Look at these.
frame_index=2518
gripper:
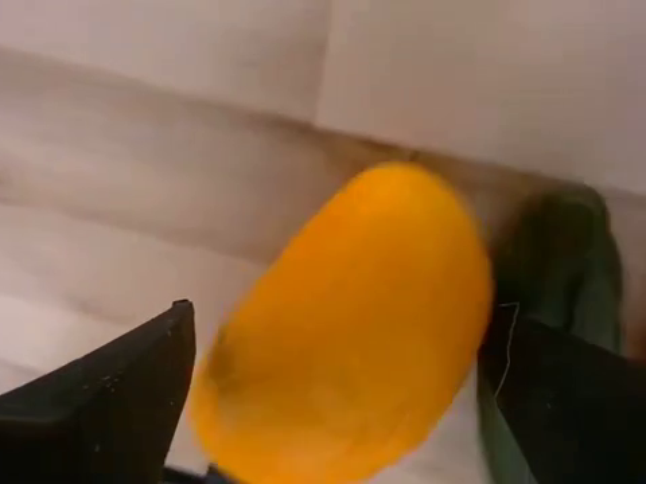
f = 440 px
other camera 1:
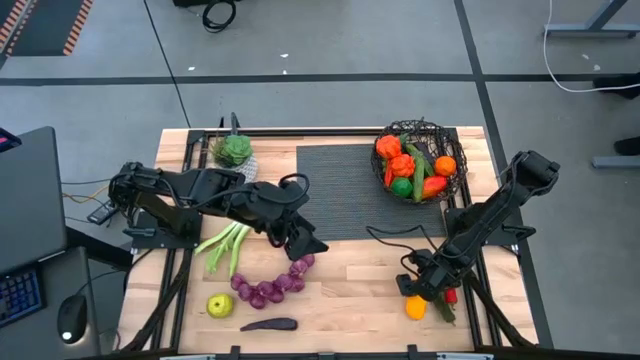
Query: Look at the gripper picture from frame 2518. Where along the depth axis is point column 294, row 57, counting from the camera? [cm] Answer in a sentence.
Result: The z-distance from the camera to point column 294, row 57 is 9.7 centimetres.
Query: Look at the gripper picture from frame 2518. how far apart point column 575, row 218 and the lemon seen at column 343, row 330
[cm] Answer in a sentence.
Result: In the real scene, point column 575, row 218 and the lemon seen at column 343, row 330 are separated by 6.1 centimetres, point to point.
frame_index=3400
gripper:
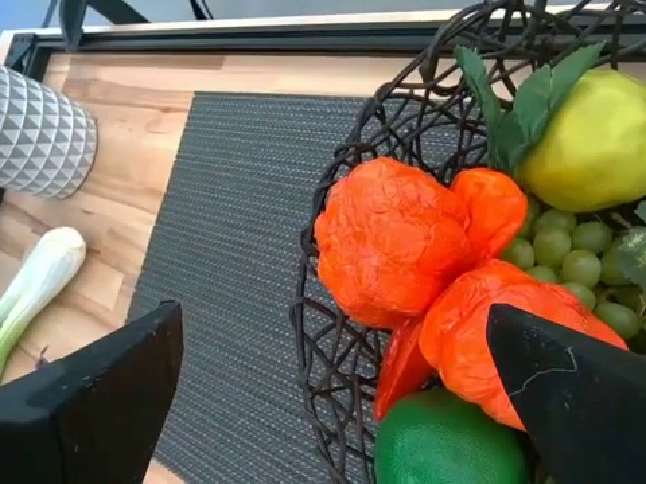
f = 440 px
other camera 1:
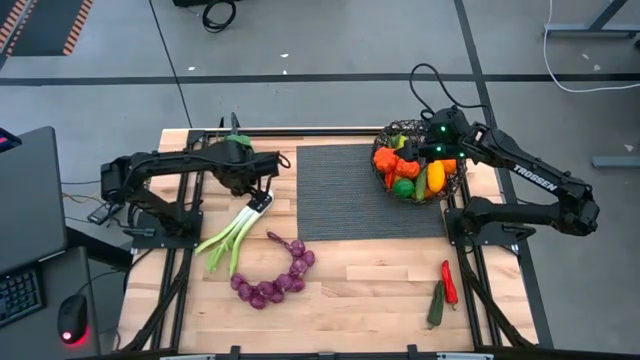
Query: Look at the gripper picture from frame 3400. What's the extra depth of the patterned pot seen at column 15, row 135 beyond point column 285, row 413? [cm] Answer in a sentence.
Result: From the camera, the patterned pot seen at column 15, row 135 is more distant than point column 285, row 413 by 10.0 centimetres.
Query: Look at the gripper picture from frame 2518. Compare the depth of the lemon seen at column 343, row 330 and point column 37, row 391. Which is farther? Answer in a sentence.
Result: Between the lemon seen at column 343, row 330 and point column 37, row 391, the greater distance from the camera belongs to the lemon seen at column 343, row 330.
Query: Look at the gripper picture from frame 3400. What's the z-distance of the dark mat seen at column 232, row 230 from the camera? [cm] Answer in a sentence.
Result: Measured from the camera, the dark mat seen at column 232, row 230 is 40.0 centimetres away.
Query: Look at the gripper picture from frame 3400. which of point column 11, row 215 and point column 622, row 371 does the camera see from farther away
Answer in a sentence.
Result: Checking point column 11, row 215 against point column 622, row 371, the farther from the camera turns out to be point column 11, row 215.
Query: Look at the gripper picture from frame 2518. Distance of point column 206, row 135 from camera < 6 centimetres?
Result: No
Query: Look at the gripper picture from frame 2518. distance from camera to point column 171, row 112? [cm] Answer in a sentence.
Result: Judging by eye, point column 171, row 112 is 10.9 centimetres from the camera.
